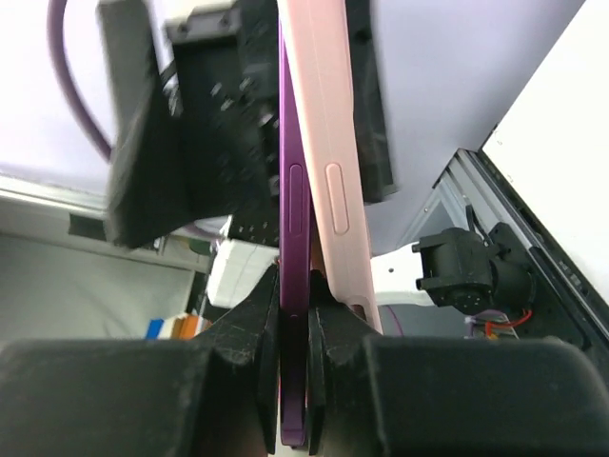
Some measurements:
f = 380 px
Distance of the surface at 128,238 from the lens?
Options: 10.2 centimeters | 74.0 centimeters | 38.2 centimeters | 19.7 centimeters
10.2 centimeters
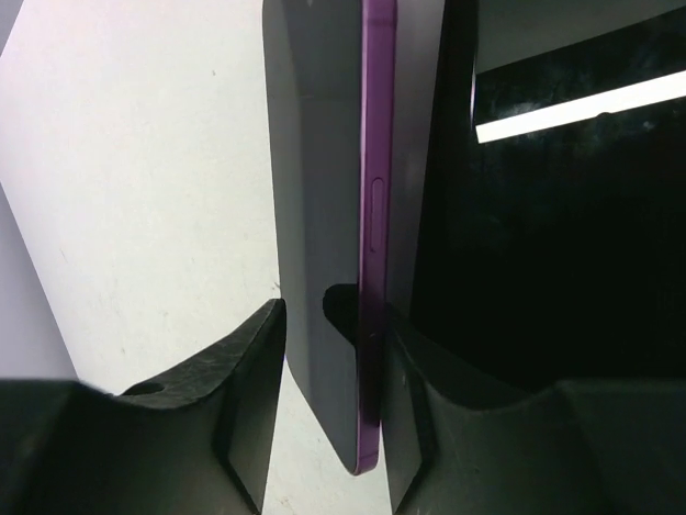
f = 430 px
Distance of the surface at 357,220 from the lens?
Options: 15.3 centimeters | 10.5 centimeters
10.5 centimeters
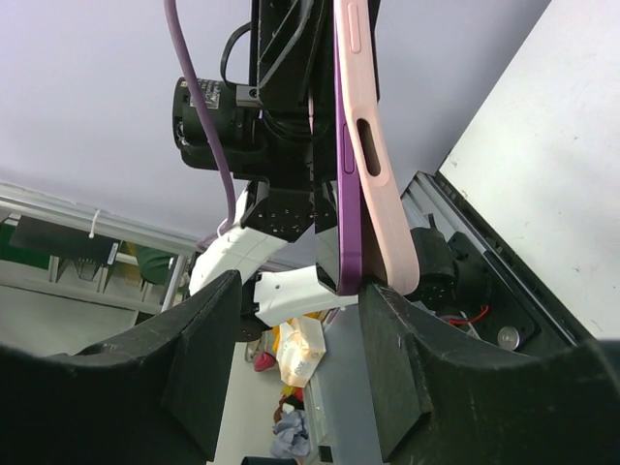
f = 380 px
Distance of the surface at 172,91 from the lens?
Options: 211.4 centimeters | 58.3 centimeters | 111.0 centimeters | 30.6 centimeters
58.3 centimeters
